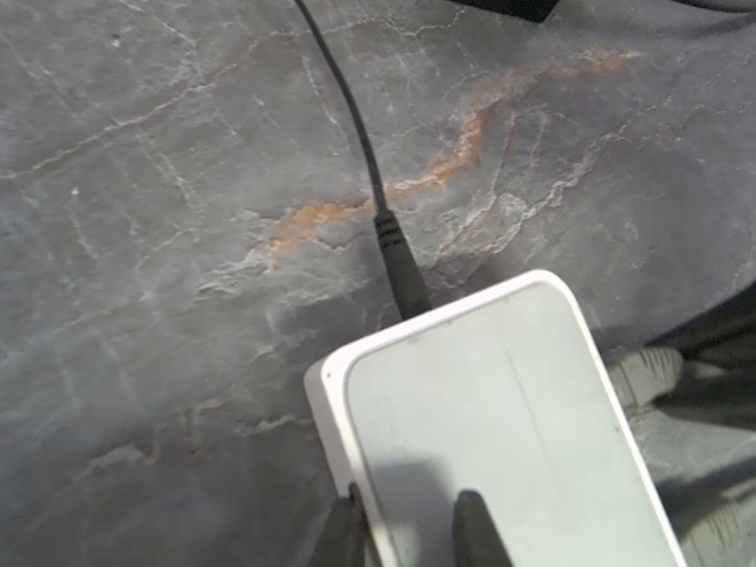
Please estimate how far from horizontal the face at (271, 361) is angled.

About 0°

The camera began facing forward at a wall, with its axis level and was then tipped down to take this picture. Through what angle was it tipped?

About 67°

